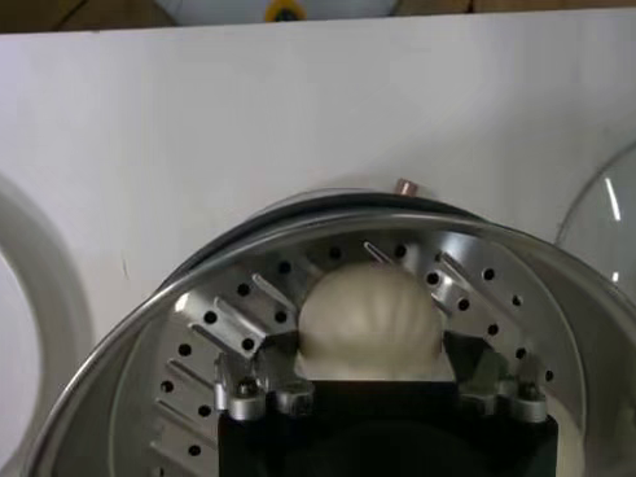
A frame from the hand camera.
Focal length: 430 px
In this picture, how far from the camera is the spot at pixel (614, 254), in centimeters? about 38.8 centimeters
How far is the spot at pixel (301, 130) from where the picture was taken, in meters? about 0.356 meters
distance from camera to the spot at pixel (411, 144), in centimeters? about 36.4 centimeters
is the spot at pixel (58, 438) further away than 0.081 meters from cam yes
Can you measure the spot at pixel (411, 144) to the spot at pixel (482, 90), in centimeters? about 8.0 centimeters
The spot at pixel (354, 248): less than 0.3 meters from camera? yes
